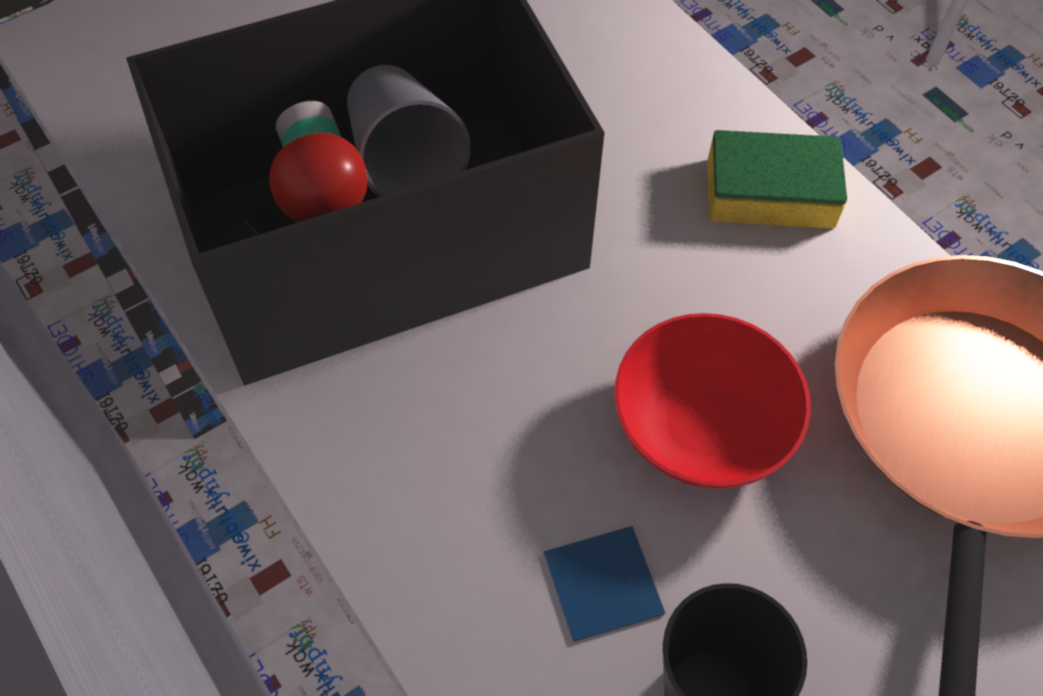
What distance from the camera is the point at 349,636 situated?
1672 millimetres

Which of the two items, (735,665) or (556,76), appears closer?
(735,665)

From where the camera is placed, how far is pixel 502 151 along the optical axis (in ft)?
3.29

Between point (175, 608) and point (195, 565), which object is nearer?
point (175, 608)

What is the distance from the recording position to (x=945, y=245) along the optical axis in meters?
2.05

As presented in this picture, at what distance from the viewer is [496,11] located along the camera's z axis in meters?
0.93

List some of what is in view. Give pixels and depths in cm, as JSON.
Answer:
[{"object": "sponge", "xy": [776, 178], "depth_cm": 94.3}, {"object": "bowl", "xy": [711, 400], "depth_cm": 87.5}]

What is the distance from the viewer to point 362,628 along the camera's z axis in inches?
30.98

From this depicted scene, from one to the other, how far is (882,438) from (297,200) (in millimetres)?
475

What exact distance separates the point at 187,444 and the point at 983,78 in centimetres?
169.8

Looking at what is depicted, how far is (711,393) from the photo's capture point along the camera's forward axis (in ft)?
2.88

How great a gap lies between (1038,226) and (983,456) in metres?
1.40

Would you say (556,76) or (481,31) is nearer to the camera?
(556,76)

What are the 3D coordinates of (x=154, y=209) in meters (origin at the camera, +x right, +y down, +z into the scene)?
(-0.319, -0.120, 0.971)

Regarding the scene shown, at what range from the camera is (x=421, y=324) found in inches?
35.90

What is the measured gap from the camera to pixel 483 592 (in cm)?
79.9

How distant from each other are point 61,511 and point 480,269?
0.41 m

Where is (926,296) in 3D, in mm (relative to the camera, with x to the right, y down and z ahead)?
(329, -42, 910)
